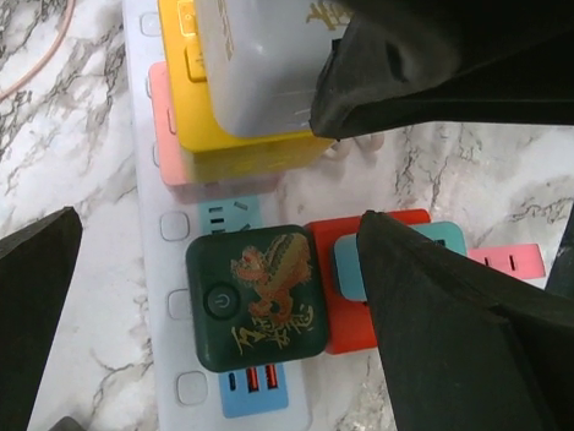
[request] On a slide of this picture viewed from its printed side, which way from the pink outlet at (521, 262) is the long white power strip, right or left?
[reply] left
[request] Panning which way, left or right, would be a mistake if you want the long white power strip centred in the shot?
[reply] right
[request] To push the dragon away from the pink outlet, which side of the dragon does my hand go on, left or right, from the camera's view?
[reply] right
